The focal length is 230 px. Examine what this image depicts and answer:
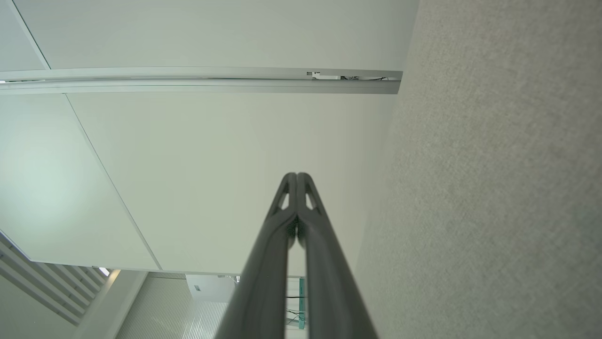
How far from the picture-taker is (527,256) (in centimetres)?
13.4

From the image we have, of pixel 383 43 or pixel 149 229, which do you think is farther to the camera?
pixel 149 229

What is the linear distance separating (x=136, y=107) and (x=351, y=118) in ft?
2.30

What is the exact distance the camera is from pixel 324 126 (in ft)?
2.40

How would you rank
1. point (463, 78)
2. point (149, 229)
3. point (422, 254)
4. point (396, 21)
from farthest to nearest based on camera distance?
point (149, 229), point (396, 21), point (422, 254), point (463, 78)

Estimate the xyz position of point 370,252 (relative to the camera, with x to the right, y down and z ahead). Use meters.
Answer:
(0.142, 0.172, 0.463)

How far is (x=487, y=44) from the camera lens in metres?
0.17

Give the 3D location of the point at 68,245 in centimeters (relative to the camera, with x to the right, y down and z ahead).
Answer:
(-137.6, 46.8, 130.1)

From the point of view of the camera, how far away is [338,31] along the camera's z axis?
22.69 inches

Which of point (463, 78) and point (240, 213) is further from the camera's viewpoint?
point (240, 213)

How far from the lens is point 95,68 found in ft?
2.25

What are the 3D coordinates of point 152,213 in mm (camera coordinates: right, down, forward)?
(-685, 219, 1058)

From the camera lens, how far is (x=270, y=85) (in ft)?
2.20

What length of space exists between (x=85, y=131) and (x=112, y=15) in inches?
18.35

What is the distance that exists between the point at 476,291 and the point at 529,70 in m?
0.16

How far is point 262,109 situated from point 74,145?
0.80 meters

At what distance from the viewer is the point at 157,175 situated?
92.0 centimetres

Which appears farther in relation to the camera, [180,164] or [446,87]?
[180,164]

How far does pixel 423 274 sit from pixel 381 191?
17.8 centimetres

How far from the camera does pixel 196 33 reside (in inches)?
23.69

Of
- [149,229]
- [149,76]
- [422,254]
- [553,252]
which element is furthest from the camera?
[149,229]

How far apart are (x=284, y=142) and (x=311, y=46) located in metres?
0.30

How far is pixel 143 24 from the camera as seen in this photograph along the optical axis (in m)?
0.60
